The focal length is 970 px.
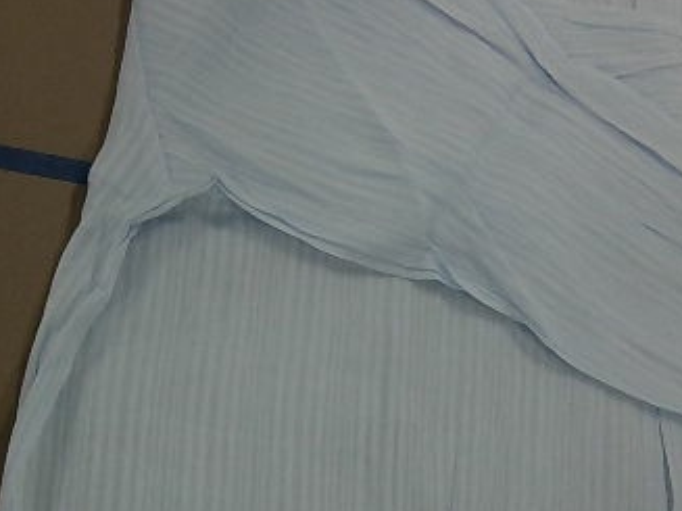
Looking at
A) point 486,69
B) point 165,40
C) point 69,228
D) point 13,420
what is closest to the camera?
point 13,420

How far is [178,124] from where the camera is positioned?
0.391 m

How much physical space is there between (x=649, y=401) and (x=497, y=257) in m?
0.087

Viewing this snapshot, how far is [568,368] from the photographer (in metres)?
0.413

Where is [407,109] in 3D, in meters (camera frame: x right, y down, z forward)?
(0.028, -0.062, 0.430)

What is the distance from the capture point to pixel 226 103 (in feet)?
1.326

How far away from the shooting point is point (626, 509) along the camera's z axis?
39.8 cm

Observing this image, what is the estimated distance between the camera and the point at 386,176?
414 millimetres

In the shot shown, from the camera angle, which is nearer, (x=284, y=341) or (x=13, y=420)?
(x=13, y=420)

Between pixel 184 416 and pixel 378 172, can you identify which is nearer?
pixel 184 416

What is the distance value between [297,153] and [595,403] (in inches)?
6.32

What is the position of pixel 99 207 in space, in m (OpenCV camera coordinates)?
(-0.092, -0.019, 0.366)

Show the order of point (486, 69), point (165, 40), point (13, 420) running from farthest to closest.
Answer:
point (486, 69) → point (165, 40) → point (13, 420)

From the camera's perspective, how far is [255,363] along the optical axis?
371 mm

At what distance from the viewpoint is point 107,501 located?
13.16 inches

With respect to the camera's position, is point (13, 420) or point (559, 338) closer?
point (13, 420)

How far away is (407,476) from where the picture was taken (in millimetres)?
373

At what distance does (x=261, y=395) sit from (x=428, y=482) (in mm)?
73

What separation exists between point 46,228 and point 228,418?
0.100 metres

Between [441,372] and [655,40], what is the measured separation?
0.204 meters

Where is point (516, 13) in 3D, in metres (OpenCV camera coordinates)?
(0.078, -0.109, 0.468)

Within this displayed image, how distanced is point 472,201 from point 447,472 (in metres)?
0.116

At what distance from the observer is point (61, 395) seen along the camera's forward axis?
34.1 cm
